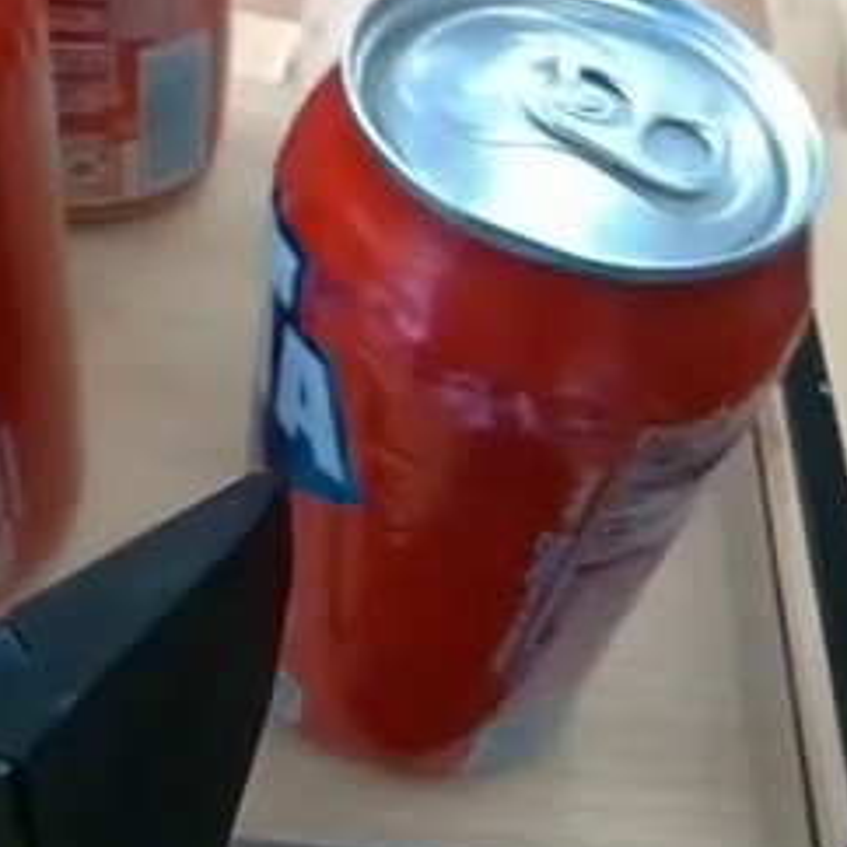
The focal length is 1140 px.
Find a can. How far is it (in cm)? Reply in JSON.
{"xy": [533, 358], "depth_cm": 11.5}
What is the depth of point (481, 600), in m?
0.14
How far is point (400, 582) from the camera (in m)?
0.14
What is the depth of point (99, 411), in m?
0.23
